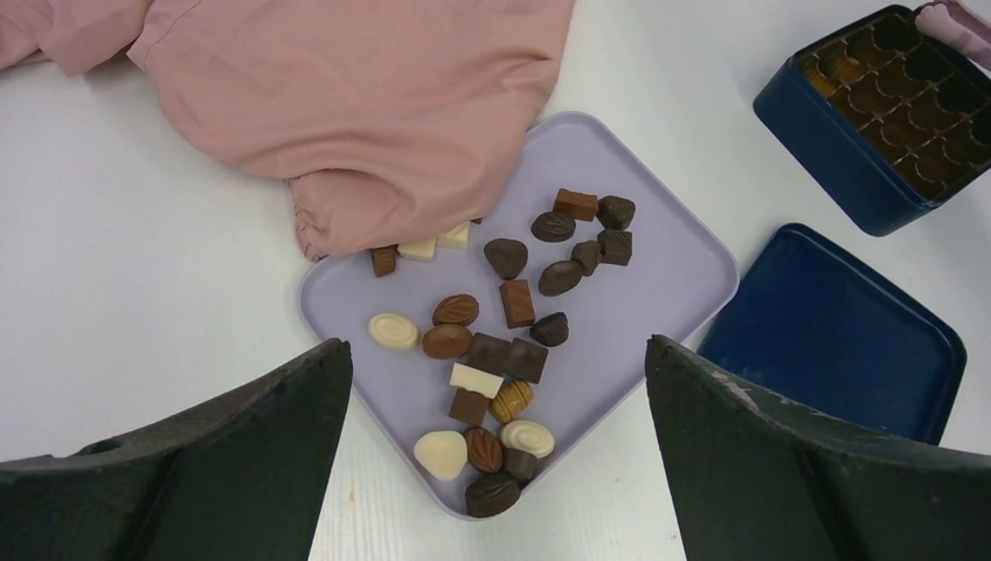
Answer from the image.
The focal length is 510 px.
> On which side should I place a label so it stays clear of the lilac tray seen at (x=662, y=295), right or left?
left
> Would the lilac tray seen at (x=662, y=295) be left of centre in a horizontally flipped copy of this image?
yes
